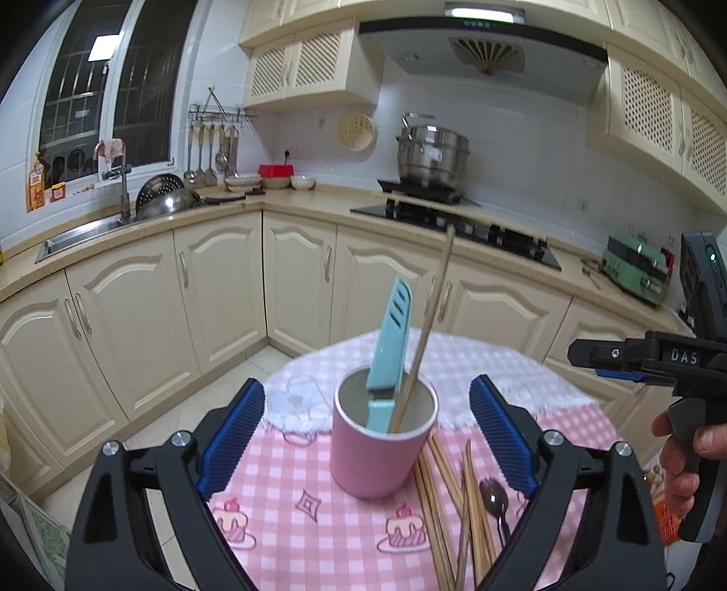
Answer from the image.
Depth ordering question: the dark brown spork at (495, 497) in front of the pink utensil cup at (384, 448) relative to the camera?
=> no
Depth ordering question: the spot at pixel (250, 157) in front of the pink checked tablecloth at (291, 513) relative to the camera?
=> no
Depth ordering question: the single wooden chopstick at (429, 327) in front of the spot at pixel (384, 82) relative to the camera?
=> yes
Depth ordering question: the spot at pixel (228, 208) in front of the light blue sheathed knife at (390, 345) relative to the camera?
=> no
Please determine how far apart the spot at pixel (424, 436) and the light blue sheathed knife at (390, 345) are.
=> 8.1 cm
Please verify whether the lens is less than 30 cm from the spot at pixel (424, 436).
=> yes
